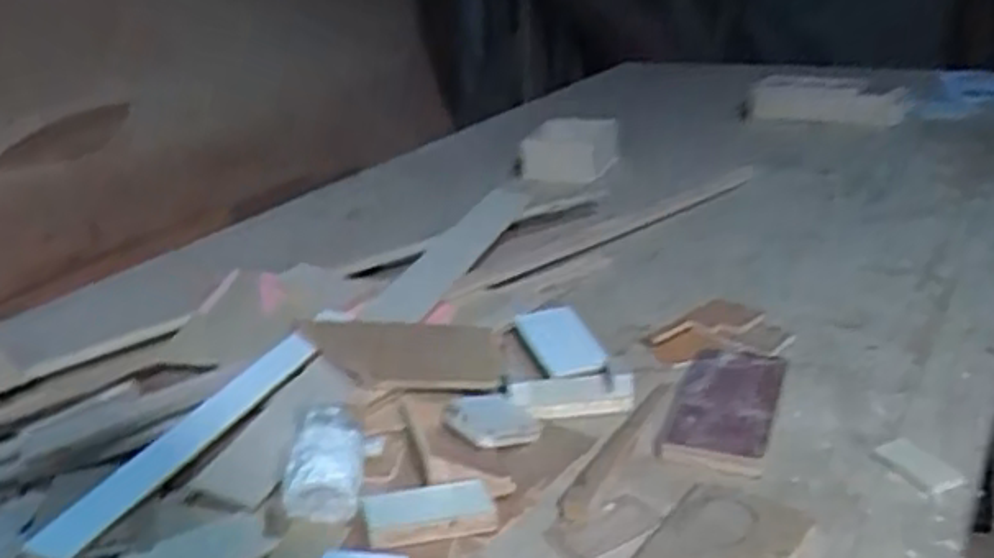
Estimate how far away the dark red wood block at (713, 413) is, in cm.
88.6
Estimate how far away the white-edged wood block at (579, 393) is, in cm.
91.9
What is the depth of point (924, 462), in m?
0.796
